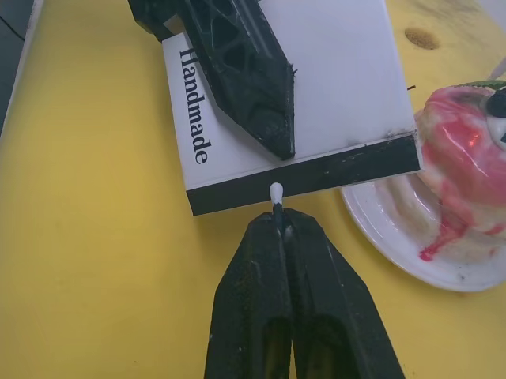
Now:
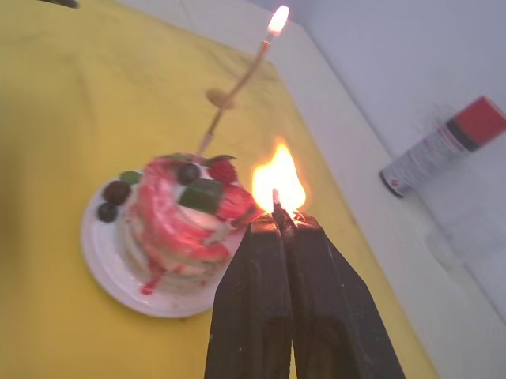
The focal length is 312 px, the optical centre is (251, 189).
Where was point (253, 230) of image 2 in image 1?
on the gripper
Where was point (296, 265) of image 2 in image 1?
on the gripper
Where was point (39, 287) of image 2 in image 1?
hidden
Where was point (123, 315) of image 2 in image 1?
[397, 283]
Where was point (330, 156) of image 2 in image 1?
out of view
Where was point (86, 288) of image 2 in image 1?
[354, 250]
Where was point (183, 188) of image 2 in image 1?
[501, 122]
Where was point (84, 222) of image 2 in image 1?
hidden
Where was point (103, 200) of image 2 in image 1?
hidden
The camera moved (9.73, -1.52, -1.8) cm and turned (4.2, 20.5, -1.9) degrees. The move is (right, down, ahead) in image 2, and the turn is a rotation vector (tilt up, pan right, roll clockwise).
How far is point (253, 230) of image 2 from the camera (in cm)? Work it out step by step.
Same point in image 1: it moves with the camera, so can't triangulate
Estimated depth ≈ 7.8 cm
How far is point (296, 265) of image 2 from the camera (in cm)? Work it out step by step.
Same point in image 1: it moves with the camera, so can't triangulate
Estimated depth ≈ 7.1 cm
